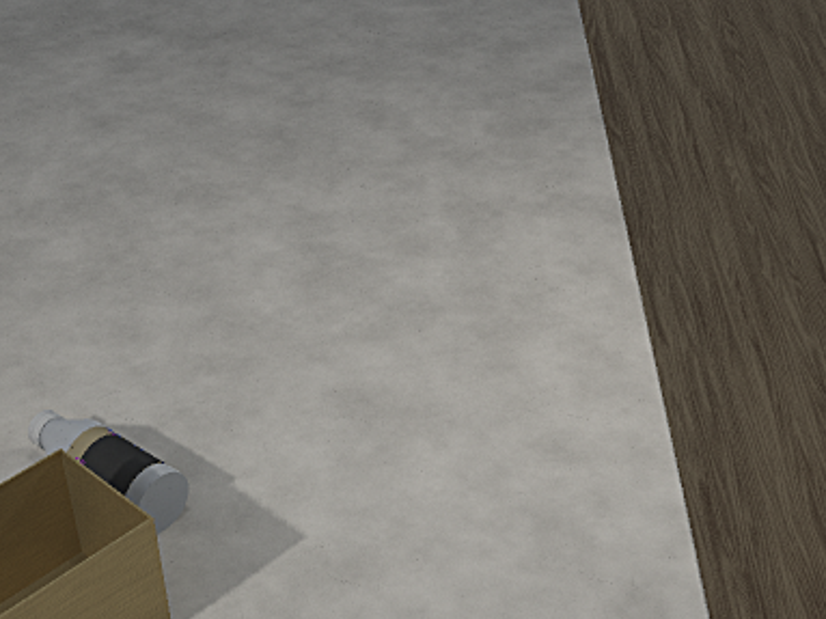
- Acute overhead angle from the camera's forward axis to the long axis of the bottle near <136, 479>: 50 deg
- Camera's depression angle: 36 deg
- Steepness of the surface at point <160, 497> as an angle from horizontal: 90 deg
